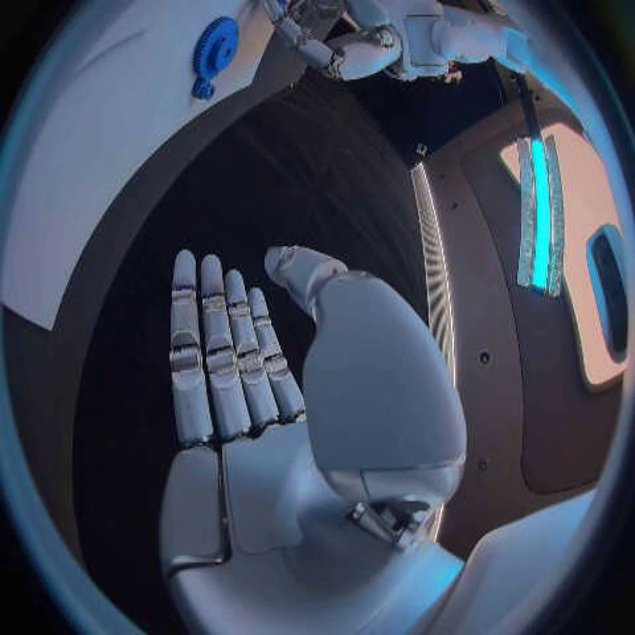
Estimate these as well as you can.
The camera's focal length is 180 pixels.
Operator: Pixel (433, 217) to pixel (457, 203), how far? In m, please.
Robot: Around 0.387 metres
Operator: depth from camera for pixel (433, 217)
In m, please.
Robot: Around 2.029 metres
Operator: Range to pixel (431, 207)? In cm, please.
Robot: Around 206.9 centimetres
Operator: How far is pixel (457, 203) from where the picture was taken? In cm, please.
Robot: Around 170.7 centimetres
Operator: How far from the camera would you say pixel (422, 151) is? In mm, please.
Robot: Around 2173 millimetres
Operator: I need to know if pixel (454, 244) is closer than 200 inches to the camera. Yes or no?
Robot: Yes
